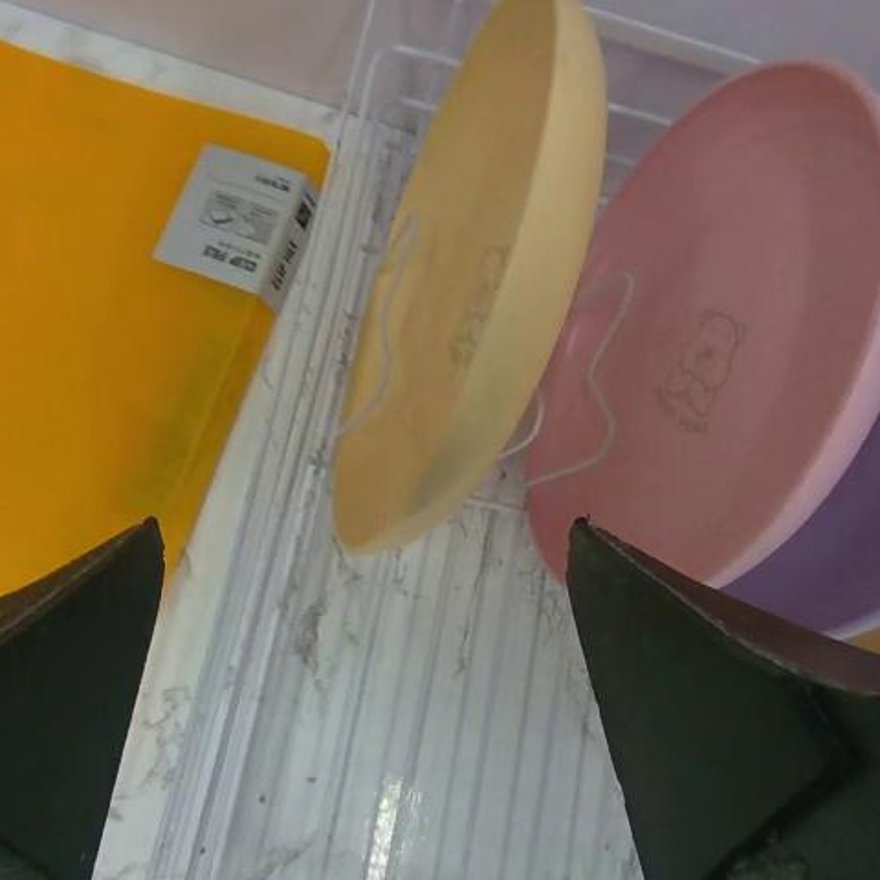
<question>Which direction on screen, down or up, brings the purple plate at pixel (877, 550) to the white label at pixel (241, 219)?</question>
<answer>Up.</answer>
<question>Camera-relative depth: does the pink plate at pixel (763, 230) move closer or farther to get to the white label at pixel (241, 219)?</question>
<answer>Farther.</answer>
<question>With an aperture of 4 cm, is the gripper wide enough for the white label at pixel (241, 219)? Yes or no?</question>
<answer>No.</answer>
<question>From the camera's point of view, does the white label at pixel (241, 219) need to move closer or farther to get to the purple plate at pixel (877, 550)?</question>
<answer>Closer.</answer>
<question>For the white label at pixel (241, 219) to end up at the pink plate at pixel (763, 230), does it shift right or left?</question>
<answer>Right.</answer>
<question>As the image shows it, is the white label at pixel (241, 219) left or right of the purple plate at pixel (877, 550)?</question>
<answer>Left.</answer>
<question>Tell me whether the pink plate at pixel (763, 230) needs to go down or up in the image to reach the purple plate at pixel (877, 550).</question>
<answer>Down.</answer>
